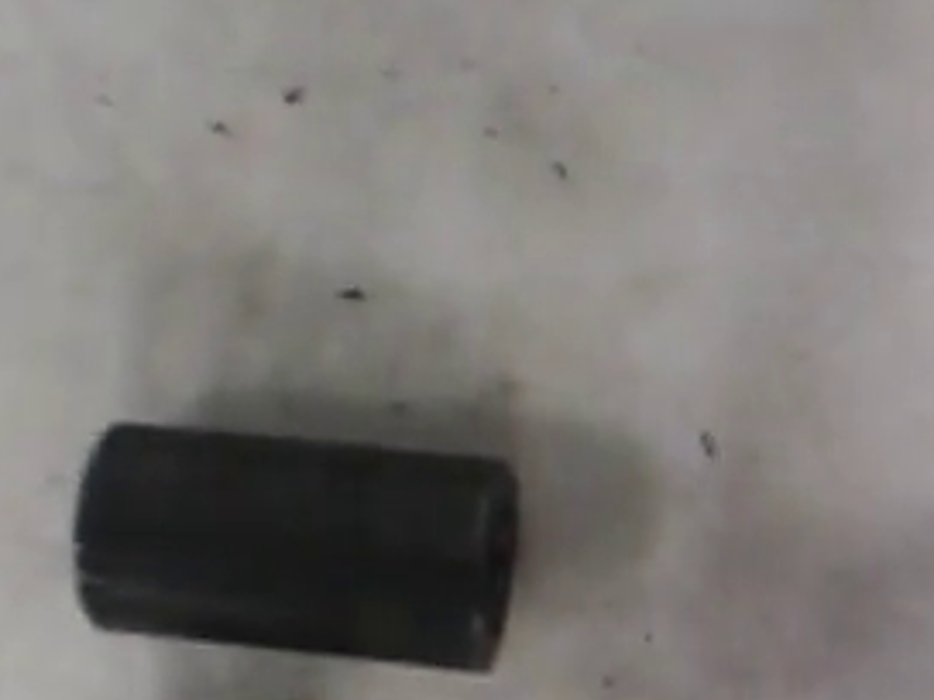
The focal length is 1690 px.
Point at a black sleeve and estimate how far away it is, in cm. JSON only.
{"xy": [293, 550], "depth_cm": 13.9}
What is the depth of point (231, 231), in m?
0.149
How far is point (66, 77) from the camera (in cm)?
14.9
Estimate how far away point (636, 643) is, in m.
0.150
